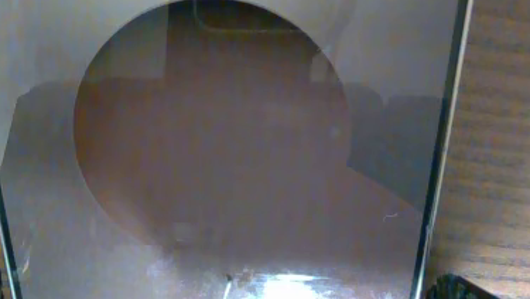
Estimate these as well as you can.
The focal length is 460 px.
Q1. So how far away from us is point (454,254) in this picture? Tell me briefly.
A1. Close to 0.099 m.

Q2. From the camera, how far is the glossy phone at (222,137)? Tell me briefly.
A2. 0.083 m or so.

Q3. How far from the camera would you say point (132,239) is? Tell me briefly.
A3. Estimated at 0.089 m.

